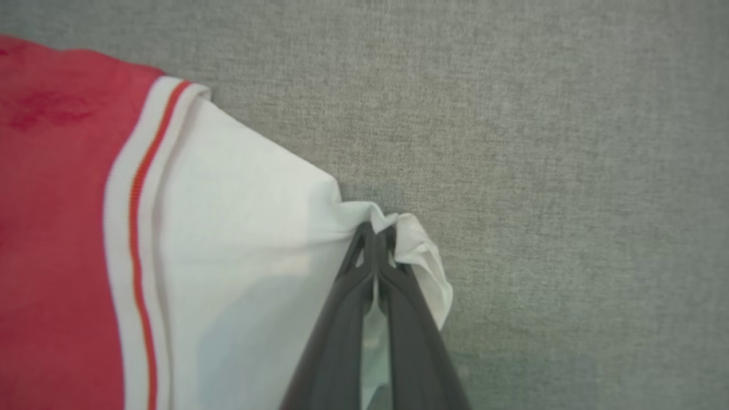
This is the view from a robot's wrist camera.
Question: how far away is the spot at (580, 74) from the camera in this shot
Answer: 10.1 cm, roughly.

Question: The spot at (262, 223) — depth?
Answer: The depth is 9.4 cm.

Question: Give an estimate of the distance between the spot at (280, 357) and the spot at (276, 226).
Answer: Somewhere around 4.5 cm.

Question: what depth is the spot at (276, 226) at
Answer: Maybe 9.4 cm.

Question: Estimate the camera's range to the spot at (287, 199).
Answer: It's roughly 9.5 cm from the lens.

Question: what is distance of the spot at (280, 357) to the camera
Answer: 9.6 cm.

